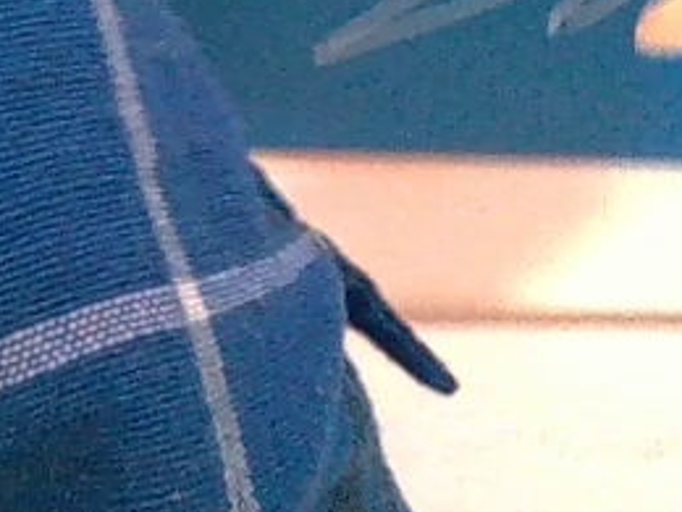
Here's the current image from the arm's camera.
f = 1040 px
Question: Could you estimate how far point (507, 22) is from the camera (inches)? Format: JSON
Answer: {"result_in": 14.2}

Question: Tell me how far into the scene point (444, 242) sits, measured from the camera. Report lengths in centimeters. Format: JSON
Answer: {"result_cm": 48.4}

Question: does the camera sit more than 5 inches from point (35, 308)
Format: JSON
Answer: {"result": false}

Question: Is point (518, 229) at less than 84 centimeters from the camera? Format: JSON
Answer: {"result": true}

